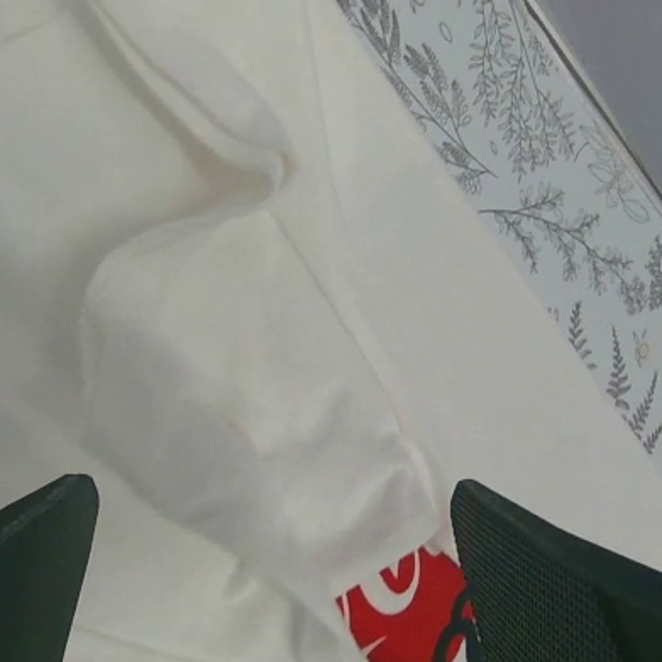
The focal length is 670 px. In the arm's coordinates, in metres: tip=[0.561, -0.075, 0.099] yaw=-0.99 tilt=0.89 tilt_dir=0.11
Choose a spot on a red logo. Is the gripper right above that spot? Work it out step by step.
Red logo: at (407, 613)
Going straight down, the gripper lands at: (151, 442)
Offset right in the picture ≈ 0.111 m
Offset up in the picture ≈ -0.080 m
Picture right, in the arm's axes = (cos(yaw), sin(yaw)) = (cos(-0.99), sin(-0.99)) = (0.549, -0.836)
Picture up, in the arm's axes = (-sin(yaw), cos(yaw)) = (0.836, 0.549)
Move = offset right × picture right + offset up × picture up = 0.111 × (0.549, -0.836) + (-0.080) × (0.836, 0.549) = (-0.006, -0.137) m
Target = tip + move = (0.561, -0.075) + (-0.006, -0.137) = (0.555, -0.212) m
Length of the move = √((-0.006)² + (-0.137)²) = 0.137 m
Lined up (within 0.02 m)? 0.137 ≥ 0.02, so no
